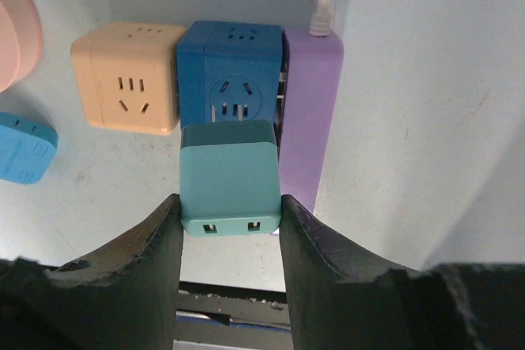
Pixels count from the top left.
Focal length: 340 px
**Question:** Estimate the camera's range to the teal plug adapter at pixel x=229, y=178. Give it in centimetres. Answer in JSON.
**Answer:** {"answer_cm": 13.8}

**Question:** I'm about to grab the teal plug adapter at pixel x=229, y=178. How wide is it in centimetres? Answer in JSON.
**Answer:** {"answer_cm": 3.9}

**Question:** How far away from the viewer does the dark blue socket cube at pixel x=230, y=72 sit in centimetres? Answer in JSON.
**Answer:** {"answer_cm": 19.3}

